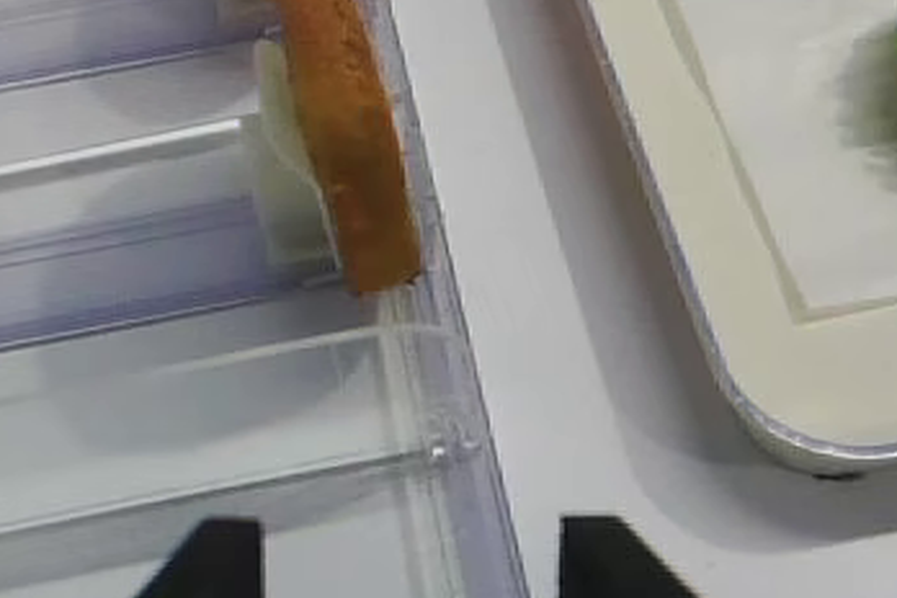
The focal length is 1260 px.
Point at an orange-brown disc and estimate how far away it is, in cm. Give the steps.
Location: (341, 94)
Edge pixels: (293, 102), (381, 73)
Span in pixels = √((381 − 293)² + (102 − 73)²) = 93 px
True span ≈ 2.0 cm
Distance from the camera = focal length × true span ÷ span in pixels = 1260 × 2.0 ÷ 93 = 27.1 cm
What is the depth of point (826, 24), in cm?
37.9
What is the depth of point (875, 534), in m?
0.294
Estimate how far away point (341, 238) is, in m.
0.287
